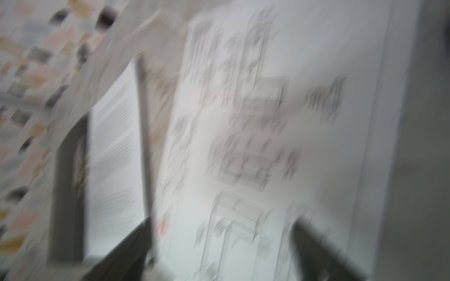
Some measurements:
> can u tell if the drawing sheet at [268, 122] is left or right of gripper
right
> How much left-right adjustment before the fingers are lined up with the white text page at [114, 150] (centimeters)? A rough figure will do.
left by 19 centimetres
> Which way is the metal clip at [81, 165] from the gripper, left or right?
left
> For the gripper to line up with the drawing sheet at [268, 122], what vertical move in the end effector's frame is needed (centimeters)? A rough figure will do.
up by 4 centimetres
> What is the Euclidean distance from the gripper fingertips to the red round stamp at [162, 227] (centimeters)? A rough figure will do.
about 13 centimetres
